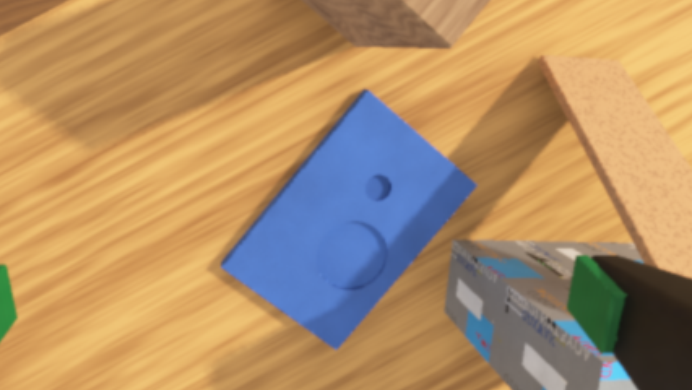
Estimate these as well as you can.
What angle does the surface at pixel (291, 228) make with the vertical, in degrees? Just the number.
90
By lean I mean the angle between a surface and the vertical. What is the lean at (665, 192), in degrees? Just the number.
37
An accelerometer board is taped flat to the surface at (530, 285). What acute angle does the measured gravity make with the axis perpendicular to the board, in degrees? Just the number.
90
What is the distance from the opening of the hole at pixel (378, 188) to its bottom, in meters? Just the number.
0.004
